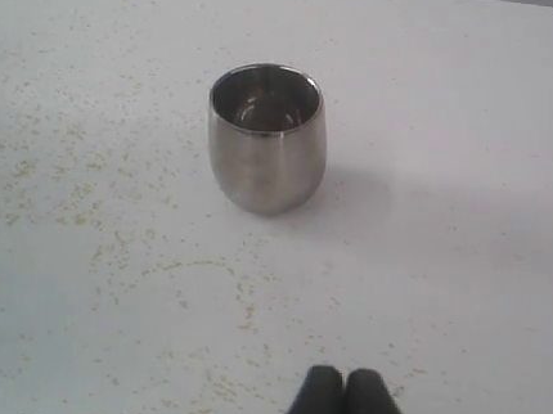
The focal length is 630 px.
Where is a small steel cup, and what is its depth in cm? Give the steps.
Location: (266, 120)
Opposite edges: (267, 64), (267, 215)
Span in pixels = 215 − 64 = 151 px
Actual span ≈ 9.3 cm
Depth = focal length × actual span ÷ span in pixels = 630 × 9.3 ÷ 151 = 38.8 cm
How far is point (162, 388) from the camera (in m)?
0.333
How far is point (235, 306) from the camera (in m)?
0.368
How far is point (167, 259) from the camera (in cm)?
38.7
